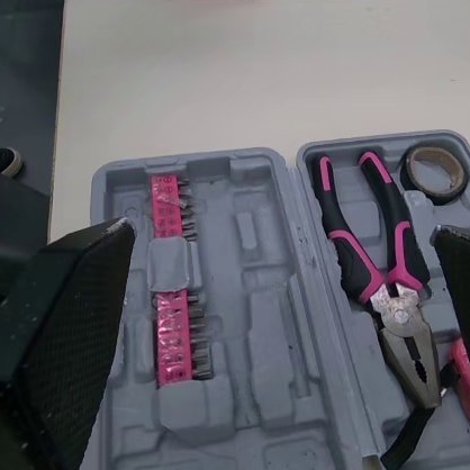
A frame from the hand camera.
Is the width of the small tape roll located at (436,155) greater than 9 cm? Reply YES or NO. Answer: NO
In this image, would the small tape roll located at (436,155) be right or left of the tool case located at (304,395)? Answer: Right
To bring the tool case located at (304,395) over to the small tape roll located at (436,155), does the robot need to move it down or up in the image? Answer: Up
